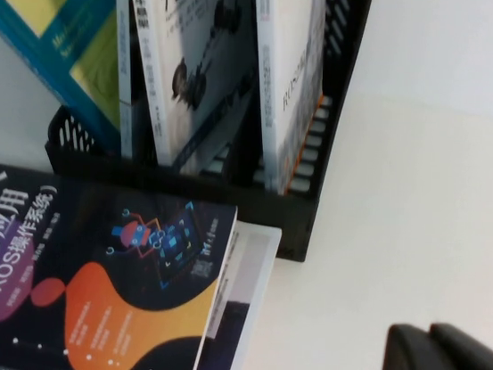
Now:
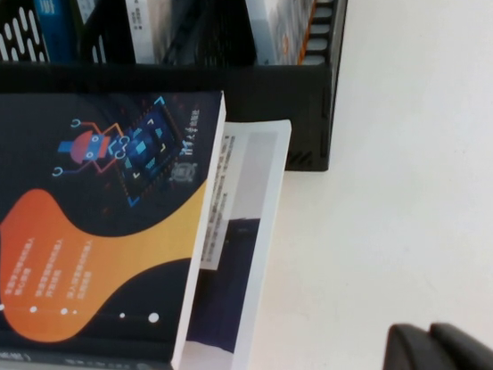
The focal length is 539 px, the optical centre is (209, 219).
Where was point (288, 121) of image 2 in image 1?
[280, 229]
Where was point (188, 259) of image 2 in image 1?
[199, 337]
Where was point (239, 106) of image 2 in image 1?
[245, 212]
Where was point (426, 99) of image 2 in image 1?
[385, 218]
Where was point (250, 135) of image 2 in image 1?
[250, 234]
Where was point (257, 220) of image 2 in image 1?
[247, 305]
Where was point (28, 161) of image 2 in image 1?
[88, 238]
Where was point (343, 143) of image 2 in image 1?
[318, 244]
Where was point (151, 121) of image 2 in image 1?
[182, 222]
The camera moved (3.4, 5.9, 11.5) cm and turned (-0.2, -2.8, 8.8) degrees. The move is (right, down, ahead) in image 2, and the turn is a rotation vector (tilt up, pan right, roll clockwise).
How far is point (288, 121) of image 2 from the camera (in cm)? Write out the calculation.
In image 1: (280, 229)
Lens distortion: small
Without the rotation = (280, 229) rotated by (0.2, 2.8, -8.8) degrees = (307, 214)
Shift in y = 214 - 121 = 93 px
Pixels from centre = 214 - 219 = -5 px
Depth = (focal length * move down - pixels from centre * move ahead) / shift = (539 * 5.9 - (-5) * 11.5) / 93 = (3180.1 - (-57.5)) / 93 = 3237.6 / 93 = 34.8 cm
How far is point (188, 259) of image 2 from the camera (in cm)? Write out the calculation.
In image 1: (199, 337)
Lens distortion: small
Without the rotation = (199, 337) rotated by (0.2, 2.8, -8.8) degrees = (243, 333)
Shift in y = 333 - 259 = 74 px
Pixels from centre = 333 - 219 = 114 px
Depth = (focal length * move down - pixels from centre * move ahead) / shift = (539 * 5.9 - 114 * 11.5) / 74 = (3180.1 - 1311) / 74 = 1869.1 / 74 = 25.3 cm
